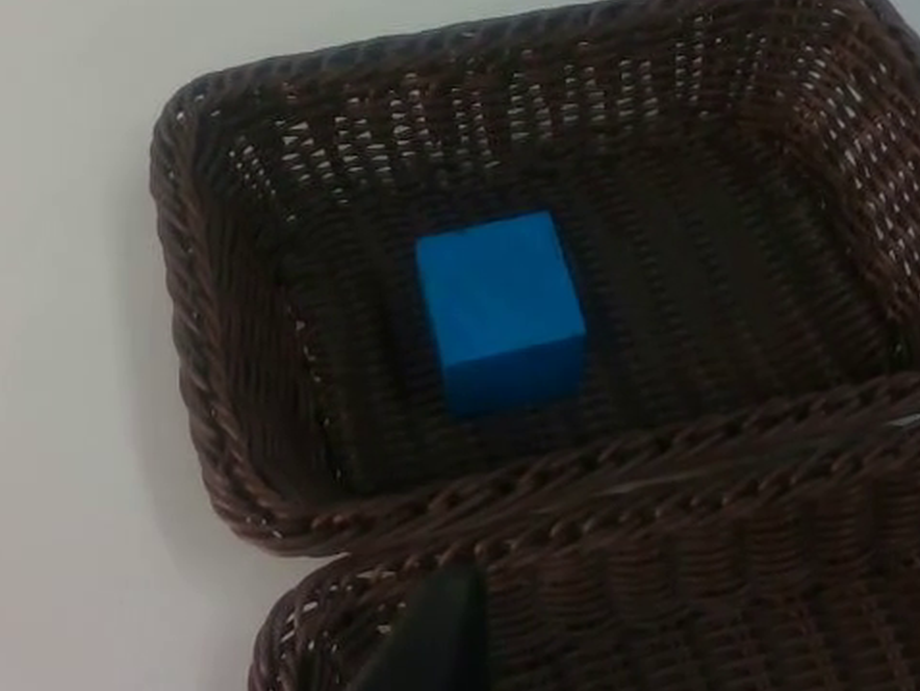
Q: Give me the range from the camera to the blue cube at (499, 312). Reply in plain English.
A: The blue cube at (499, 312) sits 39.4 cm from the camera.
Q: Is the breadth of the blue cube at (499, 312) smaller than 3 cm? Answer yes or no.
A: no
